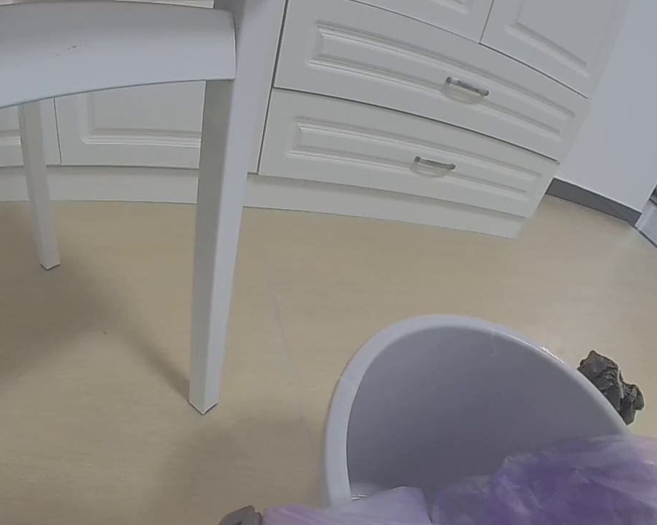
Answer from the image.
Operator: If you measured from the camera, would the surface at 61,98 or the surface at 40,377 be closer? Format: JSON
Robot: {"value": "surface at 40,377"}
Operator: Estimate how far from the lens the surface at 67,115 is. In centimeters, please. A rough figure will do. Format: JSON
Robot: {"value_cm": 57}
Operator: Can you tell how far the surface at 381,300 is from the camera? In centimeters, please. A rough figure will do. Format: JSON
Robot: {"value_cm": 67}
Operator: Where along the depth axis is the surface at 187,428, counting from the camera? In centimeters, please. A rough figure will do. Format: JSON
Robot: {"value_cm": 36}
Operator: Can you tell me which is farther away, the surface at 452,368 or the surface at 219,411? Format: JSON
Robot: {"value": "surface at 219,411"}
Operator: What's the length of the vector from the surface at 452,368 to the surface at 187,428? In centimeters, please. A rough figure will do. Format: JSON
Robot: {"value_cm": 28}
